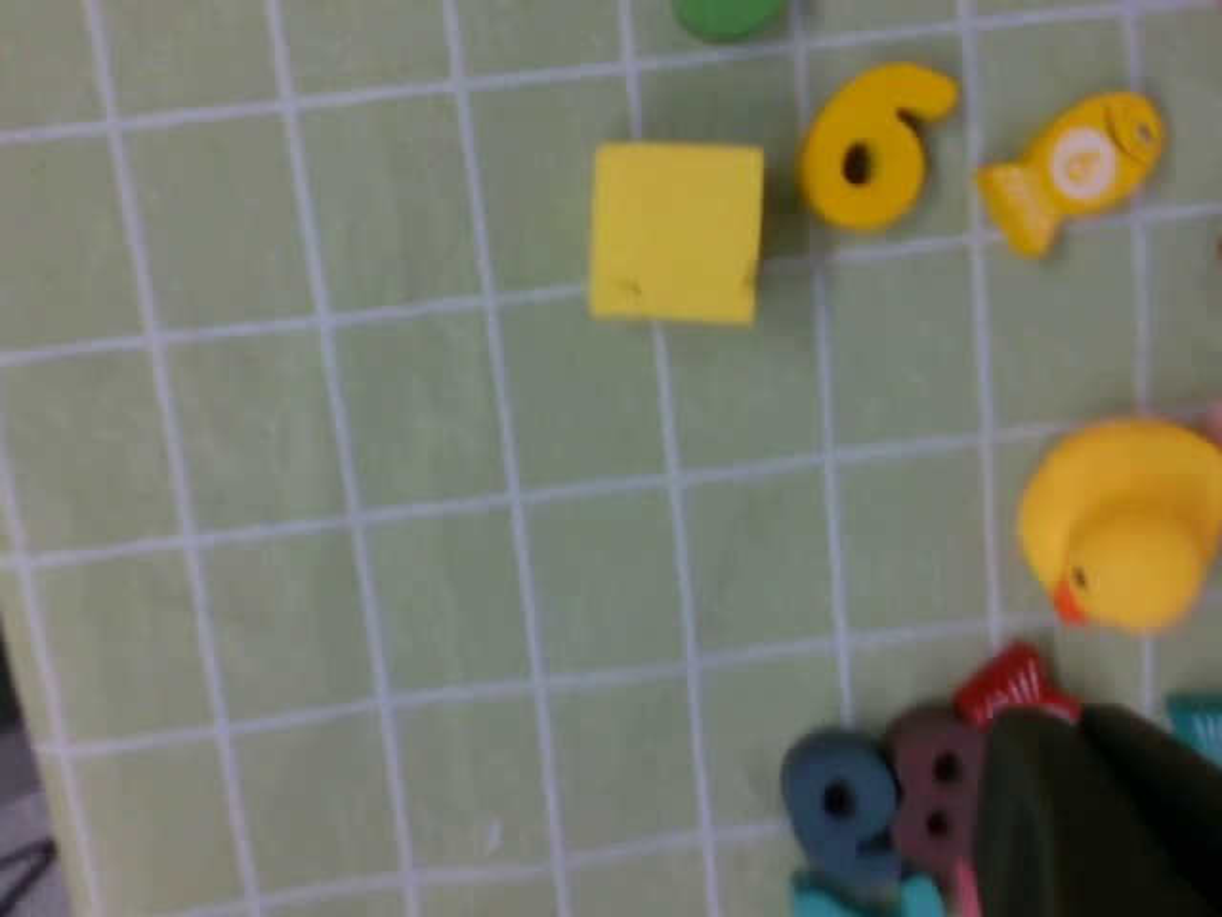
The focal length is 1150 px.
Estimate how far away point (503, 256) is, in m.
0.277
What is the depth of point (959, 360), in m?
0.289
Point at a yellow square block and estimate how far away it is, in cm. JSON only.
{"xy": [674, 230], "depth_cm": 25.3}
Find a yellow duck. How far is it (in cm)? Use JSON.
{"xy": [1127, 526], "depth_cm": 28.0}
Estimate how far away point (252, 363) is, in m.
0.279
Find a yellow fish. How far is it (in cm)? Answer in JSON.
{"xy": [1074, 169], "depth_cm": 27.3}
